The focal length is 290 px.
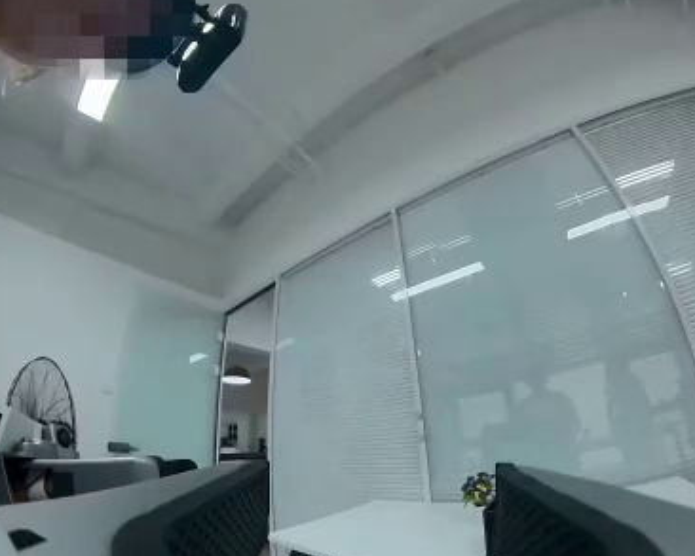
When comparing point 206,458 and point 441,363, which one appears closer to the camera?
point 441,363

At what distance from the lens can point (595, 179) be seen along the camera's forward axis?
998mm

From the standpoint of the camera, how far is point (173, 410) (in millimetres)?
2008

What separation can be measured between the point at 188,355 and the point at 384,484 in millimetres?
2023

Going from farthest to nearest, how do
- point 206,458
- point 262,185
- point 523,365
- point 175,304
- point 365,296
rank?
point 262,185 > point 175,304 > point 206,458 > point 365,296 > point 523,365

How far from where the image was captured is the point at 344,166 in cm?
228.3

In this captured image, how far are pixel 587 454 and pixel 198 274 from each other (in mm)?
3176

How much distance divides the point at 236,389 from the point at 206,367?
0.35m

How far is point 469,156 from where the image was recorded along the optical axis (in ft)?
4.92

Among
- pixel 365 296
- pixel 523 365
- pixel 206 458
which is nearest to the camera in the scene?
pixel 523 365

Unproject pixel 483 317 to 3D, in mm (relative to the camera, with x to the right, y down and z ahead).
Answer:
(570, 157, 1118)

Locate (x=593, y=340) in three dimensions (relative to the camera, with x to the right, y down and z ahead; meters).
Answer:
(0.871, 0.194, 0.795)

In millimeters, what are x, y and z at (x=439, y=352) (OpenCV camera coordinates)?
(404, 320, 1186)

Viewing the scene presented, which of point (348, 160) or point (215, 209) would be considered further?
point (215, 209)

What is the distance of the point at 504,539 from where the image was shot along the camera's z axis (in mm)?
61

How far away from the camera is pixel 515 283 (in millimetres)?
1082

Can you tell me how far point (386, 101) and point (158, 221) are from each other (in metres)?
2.37

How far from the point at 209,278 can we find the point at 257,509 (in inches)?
121.54

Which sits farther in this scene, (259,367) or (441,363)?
(259,367)

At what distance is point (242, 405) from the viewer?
2405 millimetres

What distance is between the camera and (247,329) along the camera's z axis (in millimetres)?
2497

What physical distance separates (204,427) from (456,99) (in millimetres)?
3192

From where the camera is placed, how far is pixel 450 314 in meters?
1.22
